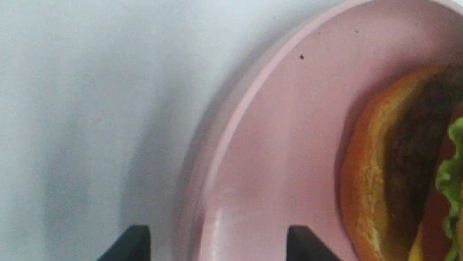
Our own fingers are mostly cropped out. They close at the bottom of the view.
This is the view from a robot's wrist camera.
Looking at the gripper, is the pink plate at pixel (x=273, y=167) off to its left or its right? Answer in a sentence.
Relative to my fingers, the pink plate at pixel (x=273, y=167) is on my right.
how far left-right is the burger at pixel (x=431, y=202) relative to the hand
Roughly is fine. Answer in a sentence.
Compared with the fingertips, the burger at pixel (x=431, y=202) sits off to the side by 8 cm to the right.
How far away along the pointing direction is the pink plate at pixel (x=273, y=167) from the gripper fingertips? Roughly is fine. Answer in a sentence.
Only counting the approach direction, the pink plate at pixel (x=273, y=167) is forward of the fingertip plane by 6 cm.
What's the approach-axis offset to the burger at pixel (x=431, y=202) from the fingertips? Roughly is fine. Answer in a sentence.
The fingertips would come level with the burger at pixel (x=431, y=202) after a forward move of 4 cm.
